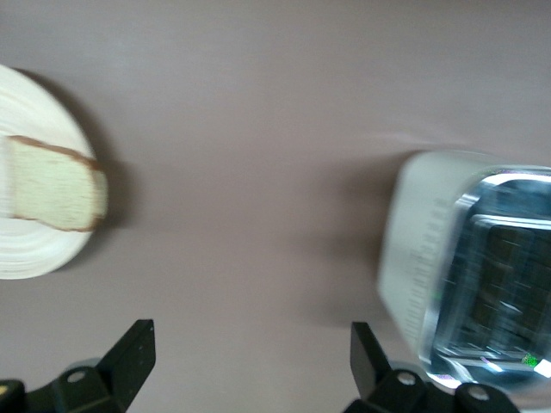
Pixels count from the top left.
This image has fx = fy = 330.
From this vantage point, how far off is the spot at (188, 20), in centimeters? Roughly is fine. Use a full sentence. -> Looking through the camera, the spot at (188, 20) is about 42 centimeters away.
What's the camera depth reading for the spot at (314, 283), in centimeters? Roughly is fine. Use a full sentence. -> The spot at (314, 283) has a depth from the camera of 53 centimeters.
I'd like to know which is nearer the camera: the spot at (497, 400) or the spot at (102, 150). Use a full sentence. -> Of the spot at (497, 400) and the spot at (102, 150), the lower depth value goes to the spot at (497, 400).
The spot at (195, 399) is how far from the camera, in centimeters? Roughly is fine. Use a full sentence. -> The distance between the lens and the spot at (195, 399) is 59 centimeters.
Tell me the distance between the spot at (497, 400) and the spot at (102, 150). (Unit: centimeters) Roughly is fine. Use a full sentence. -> The spot at (497, 400) and the spot at (102, 150) are 51 centimeters apart.
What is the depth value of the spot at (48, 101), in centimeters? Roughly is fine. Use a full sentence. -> By my estimate, the spot at (48, 101) is 42 centimeters from the camera.
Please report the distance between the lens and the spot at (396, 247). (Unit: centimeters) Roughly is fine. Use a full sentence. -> From the lens, the spot at (396, 247) is about 45 centimeters away.
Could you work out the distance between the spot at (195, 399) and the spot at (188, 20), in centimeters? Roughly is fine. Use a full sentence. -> The real-world distance between the spot at (195, 399) and the spot at (188, 20) is approximately 61 centimeters.
